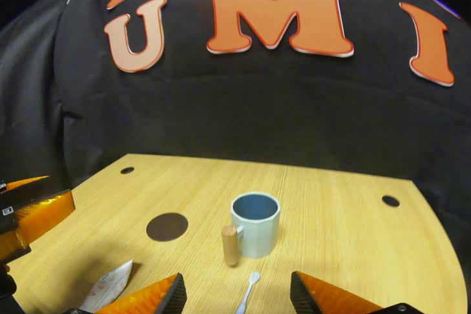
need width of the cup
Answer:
2.6 inches
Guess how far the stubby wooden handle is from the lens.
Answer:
10.9 inches
